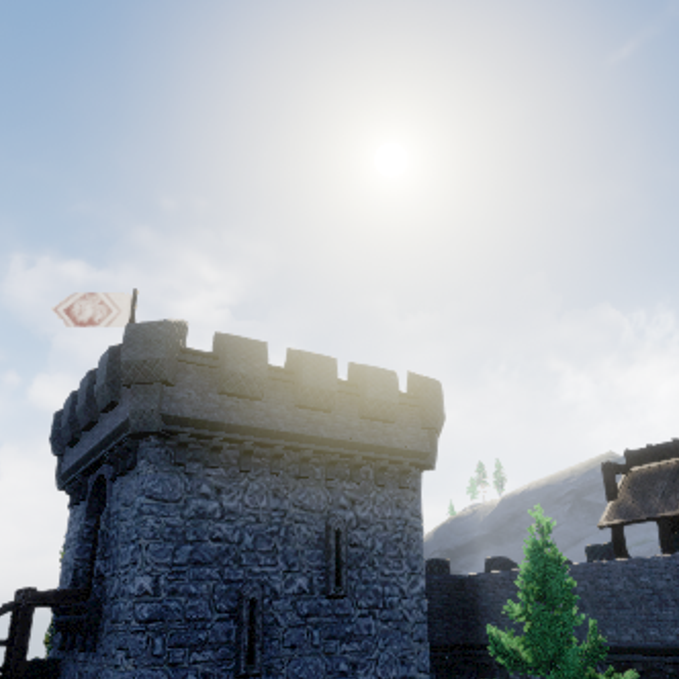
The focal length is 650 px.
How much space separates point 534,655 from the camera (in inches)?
522

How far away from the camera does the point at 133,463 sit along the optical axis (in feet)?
63.3

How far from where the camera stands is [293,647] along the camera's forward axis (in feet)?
62.0

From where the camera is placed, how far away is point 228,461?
1985 cm

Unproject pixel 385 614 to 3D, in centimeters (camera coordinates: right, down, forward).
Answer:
(153, 901, 2080)

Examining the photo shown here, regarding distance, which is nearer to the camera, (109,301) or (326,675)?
(326,675)

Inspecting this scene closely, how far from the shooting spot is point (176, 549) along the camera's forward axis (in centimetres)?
1817

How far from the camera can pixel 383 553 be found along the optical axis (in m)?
21.6

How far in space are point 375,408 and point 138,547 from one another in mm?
8626

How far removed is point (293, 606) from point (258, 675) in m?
2.08

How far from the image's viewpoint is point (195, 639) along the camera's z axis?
17.6 metres

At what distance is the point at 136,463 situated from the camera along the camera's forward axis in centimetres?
1932

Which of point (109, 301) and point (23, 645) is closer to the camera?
point (23, 645)

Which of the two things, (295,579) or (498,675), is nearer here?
(295,579)

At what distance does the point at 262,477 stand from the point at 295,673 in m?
5.68

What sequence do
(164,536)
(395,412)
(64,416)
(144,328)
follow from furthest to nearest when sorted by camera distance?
(64,416), (395,412), (144,328), (164,536)

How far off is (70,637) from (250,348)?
10915mm

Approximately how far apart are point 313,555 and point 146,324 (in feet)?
28.3

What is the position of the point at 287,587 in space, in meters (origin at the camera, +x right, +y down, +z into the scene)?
(-1.51, 7.51, 19.41)

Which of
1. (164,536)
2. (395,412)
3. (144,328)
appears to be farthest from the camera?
(395,412)

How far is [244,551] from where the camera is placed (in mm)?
19130

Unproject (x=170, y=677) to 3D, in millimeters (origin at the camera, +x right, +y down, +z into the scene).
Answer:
(-4301, 8826, 16958)

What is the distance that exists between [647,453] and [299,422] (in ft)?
40.4
